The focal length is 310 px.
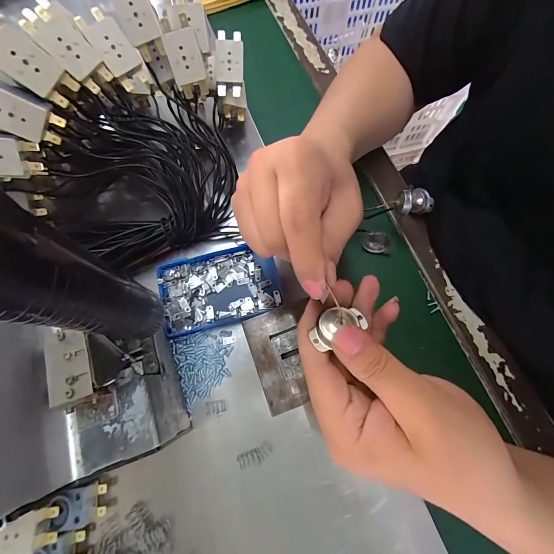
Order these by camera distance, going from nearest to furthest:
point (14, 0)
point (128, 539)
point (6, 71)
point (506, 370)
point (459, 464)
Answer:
point (459, 464), point (6, 71), point (128, 539), point (506, 370), point (14, 0)

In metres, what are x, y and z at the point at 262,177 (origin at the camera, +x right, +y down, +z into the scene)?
(-0.009, -0.058, 0.174)

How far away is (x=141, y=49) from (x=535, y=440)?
47.0 cm

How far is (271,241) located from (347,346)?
7.1 centimetres

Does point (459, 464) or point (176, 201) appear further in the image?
point (176, 201)

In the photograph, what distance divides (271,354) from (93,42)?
0.916ft

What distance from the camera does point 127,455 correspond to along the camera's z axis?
197 millimetres

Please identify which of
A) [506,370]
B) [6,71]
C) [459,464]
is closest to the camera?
[459,464]

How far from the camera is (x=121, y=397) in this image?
0.21 m

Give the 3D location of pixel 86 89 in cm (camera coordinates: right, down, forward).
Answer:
(-14.6, -14.4, 22.1)

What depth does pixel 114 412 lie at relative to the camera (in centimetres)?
20.3

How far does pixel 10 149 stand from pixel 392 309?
29.1 centimetres

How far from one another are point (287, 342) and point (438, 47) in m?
0.30

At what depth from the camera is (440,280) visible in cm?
32.5

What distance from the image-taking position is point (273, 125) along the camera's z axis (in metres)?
0.74

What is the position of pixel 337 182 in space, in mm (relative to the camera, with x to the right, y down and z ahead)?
(38, -61, 191)

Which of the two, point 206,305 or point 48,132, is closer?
point 48,132

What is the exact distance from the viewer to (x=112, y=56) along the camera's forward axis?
22.4cm

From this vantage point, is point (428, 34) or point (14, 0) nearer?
point (428, 34)

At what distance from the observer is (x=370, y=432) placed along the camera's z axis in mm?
164

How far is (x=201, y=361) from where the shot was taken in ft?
0.93

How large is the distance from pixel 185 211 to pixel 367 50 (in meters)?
0.27

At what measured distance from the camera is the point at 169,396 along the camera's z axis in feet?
0.79
